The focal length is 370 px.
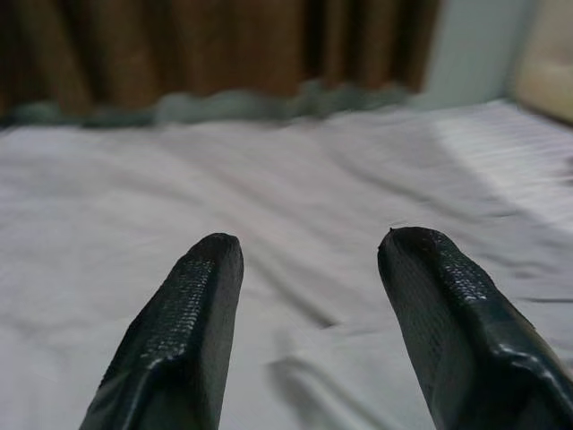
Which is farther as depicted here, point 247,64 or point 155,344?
point 247,64

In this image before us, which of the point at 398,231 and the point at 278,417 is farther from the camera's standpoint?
the point at 278,417

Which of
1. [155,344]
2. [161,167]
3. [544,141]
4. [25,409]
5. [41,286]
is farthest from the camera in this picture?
[544,141]

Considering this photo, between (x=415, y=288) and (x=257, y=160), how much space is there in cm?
77.6

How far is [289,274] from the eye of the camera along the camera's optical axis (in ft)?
1.754

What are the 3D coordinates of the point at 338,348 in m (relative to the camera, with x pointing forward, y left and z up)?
(0.392, -0.053, -0.147)

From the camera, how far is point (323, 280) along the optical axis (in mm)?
527

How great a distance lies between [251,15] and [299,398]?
82.0 centimetres

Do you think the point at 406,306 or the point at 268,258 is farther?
the point at 268,258

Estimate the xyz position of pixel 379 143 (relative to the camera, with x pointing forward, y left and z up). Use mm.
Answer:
(909, -224, 177)

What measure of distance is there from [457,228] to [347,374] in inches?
15.02

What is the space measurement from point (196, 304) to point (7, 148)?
1020 millimetres

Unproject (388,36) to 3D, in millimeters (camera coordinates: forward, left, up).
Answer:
(929, -253, 460)

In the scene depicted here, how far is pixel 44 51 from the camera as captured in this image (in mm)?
804

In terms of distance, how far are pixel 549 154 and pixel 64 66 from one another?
1207mm

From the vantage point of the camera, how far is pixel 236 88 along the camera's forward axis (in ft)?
3.194

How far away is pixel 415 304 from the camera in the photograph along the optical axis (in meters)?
0.080

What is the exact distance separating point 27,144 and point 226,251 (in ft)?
3.268

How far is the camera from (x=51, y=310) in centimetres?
46.7

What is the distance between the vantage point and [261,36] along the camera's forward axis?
2.791 ft

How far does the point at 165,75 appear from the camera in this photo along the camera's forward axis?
0.928 metres

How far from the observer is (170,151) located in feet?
2.765

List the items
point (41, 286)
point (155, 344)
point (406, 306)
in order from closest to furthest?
point (155, 344) < point (406, 306) < point (41, 286)
